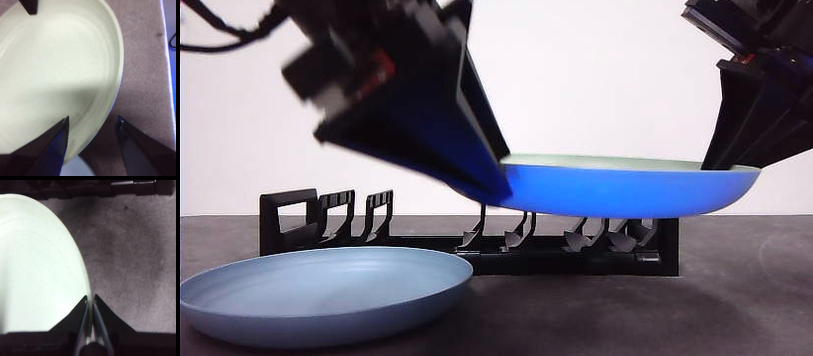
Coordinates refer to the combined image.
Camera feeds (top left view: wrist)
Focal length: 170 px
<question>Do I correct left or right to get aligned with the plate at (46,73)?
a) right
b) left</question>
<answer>b)</answer>
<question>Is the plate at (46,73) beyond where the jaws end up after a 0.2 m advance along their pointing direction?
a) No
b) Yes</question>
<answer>a)</answer>
